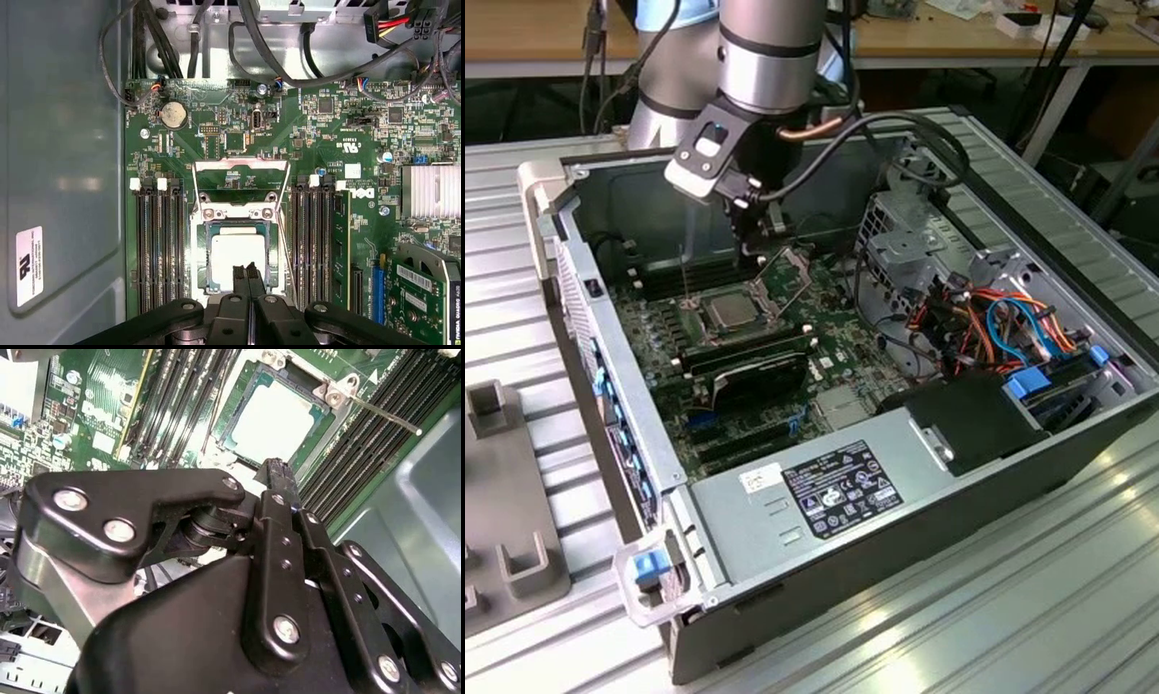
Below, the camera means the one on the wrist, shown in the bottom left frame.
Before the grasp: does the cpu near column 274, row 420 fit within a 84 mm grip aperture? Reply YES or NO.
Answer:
YES
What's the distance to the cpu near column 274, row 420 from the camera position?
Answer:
approx. 196 mm
